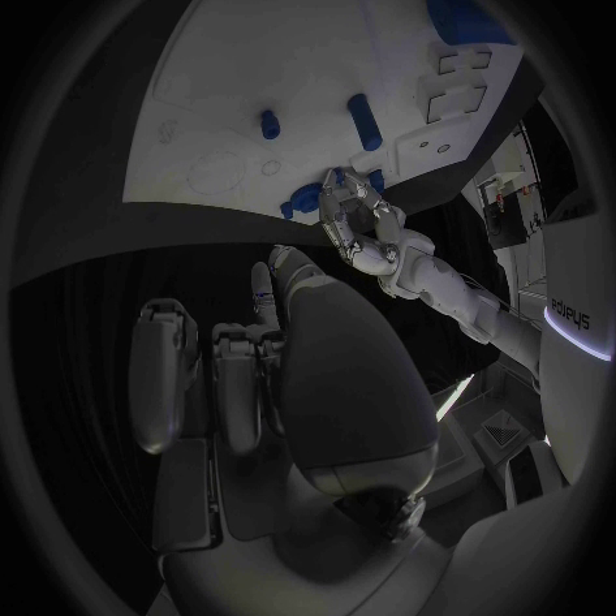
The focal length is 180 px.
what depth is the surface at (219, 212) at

21.7 cm

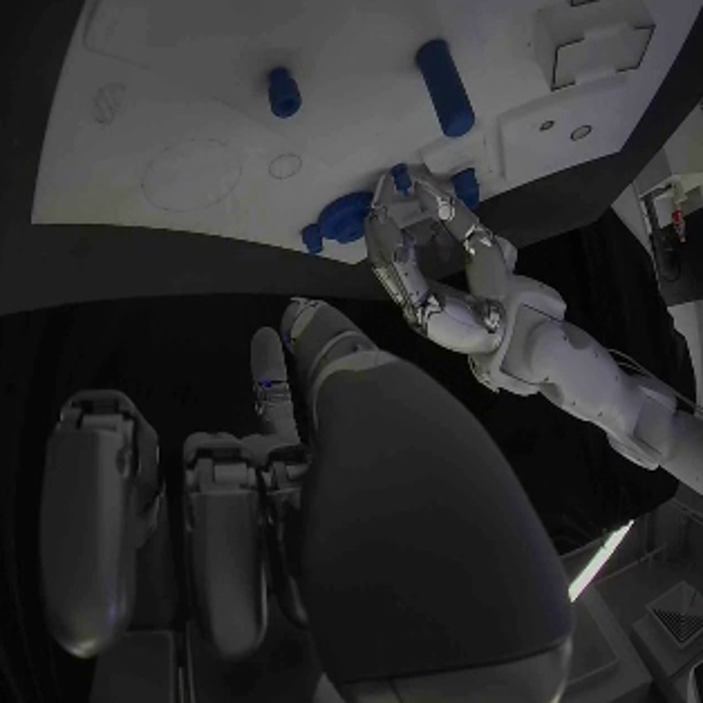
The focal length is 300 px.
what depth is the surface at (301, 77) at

11.4 cm

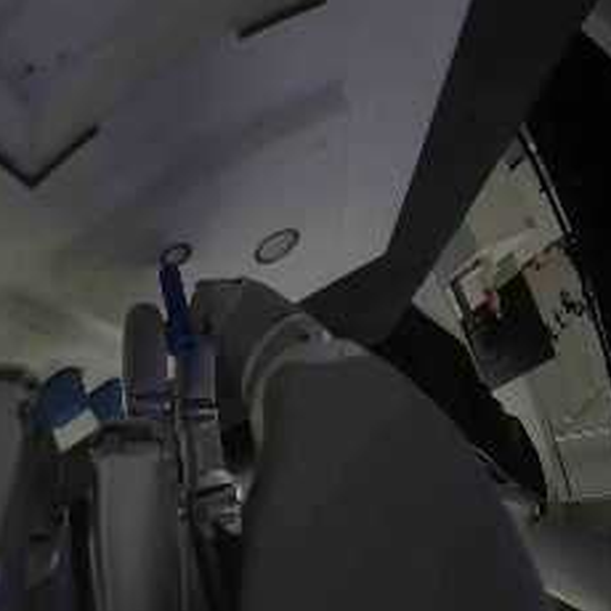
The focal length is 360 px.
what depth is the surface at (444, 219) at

28.2 cm

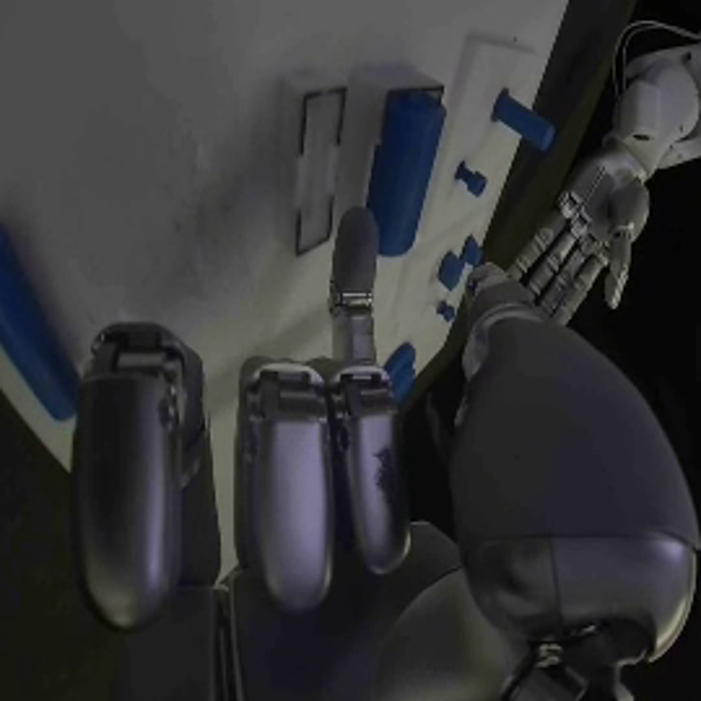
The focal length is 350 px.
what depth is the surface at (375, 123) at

12.8 cm

